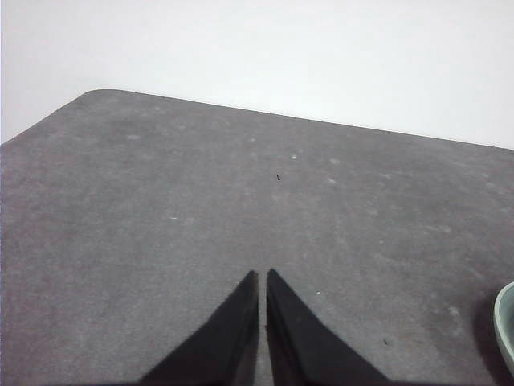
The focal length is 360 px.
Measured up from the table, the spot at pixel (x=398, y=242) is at 0 cm.
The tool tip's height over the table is 13 cm.
